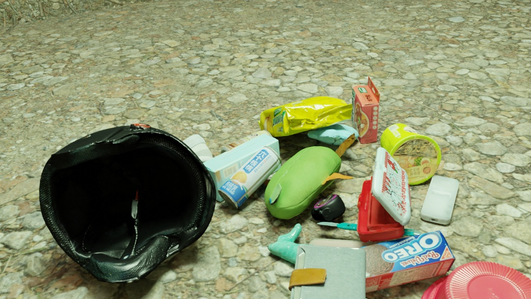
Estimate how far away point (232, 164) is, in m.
0.91
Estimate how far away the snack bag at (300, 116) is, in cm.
103.9
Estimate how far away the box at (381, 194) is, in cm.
75.6
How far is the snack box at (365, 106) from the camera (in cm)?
108.0
